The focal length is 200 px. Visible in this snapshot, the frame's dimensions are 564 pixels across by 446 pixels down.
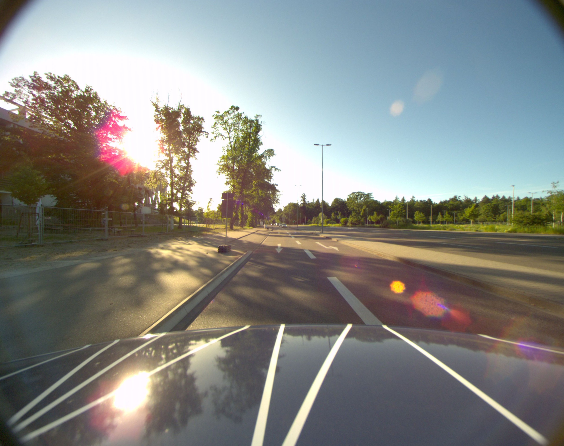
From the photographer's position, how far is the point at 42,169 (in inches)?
823

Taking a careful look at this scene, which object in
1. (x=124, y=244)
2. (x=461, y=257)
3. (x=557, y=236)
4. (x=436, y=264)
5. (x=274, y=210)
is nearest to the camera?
(x=436, y=264)

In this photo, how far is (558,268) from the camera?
638 cm

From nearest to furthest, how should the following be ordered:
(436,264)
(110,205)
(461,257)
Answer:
(436,264) < (461,257) < (110,205)

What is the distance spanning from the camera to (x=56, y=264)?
23.0 ft

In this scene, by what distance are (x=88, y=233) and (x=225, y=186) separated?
69.0 feet

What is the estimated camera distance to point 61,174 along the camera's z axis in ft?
79.8

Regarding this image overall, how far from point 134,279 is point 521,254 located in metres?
15.5

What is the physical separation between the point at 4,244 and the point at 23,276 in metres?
9.90

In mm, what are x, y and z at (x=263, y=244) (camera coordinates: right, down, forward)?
(-1603, 1588, 16330)

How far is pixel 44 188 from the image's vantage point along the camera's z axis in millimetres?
13427

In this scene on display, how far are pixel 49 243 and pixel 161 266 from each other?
10919 mm

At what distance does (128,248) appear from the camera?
35.9ft

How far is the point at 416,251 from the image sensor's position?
380 inches

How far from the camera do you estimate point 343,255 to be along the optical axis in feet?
32.1

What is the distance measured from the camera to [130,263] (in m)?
7.47

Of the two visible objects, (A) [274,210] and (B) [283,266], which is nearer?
(B) [283,266]

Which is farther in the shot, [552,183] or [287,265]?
[552,183]

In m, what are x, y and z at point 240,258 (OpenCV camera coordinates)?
(-1.94, 1.49, 9.00)

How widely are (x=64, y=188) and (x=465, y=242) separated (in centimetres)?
3933

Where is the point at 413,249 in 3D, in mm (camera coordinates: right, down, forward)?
(7478, 1354, 11328)

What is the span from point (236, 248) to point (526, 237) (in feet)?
77.6

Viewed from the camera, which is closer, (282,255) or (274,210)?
(282,255)
